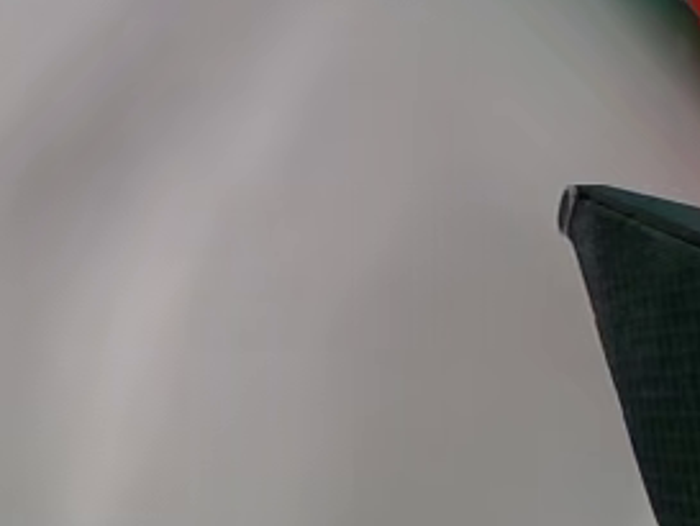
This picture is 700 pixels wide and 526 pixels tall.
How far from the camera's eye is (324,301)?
17.9cm

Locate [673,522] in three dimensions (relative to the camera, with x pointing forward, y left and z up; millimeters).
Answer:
(90, -26, -21)

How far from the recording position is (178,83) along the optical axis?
20.3 cm

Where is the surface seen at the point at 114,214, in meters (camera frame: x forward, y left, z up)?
(0.183, 0.043, 0.009)

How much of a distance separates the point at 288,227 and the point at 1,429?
0.204ft

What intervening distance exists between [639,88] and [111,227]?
0.369 ft

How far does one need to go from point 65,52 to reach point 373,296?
83 mm

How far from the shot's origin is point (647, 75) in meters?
0.220

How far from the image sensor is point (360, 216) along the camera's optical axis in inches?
7.51

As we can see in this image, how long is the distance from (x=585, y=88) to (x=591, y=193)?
0.118 m

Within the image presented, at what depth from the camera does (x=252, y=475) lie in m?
0.160

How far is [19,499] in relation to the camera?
0.498 ft

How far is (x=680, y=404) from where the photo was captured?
0.291 feet

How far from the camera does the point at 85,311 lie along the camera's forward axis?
171mm

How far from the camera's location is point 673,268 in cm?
9.0

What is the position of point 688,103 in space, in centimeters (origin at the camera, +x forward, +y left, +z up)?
(21.7, -6.8, 3.3)
